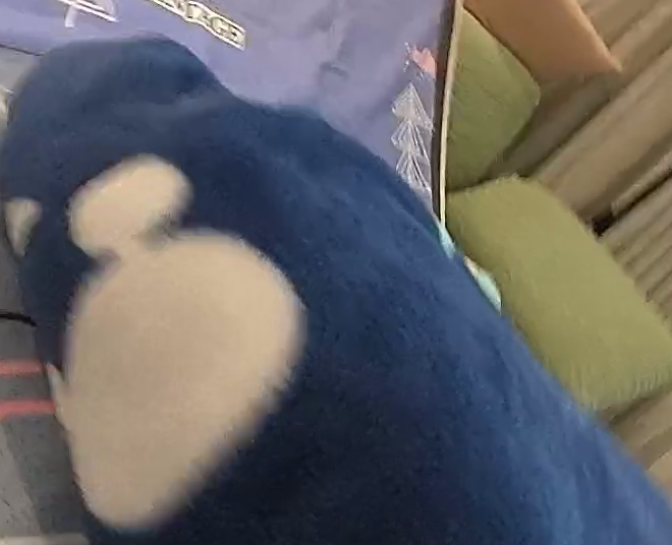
Question: I'd like the distance from the camera to the spot at (629, 138). [centimeters]
Answer: 134.7 cm

Question: How far into the scene is the spot at (544, 274), counting from the camera, in centimeters?
Answer: 111.8 cm

Question: Range to the spot at (93, 144), in centimeters?
Answer: 15.9 cm

Question: How far does the camera sit from the spot at (197, 175), in centimeters?
Answer: 14.1 cm

Question: Quick one: depth of the spot at (208, 337), in centimeters?
Answer: 11.4 cm

